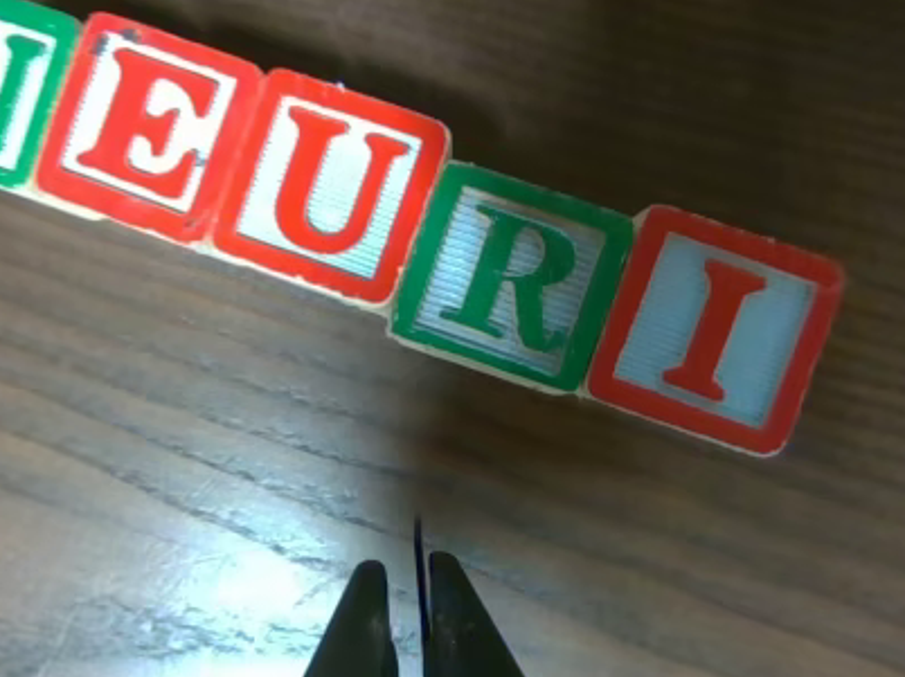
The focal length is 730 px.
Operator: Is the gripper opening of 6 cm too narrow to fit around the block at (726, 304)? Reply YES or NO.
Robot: NO
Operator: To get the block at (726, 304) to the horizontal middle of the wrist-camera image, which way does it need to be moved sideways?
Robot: left
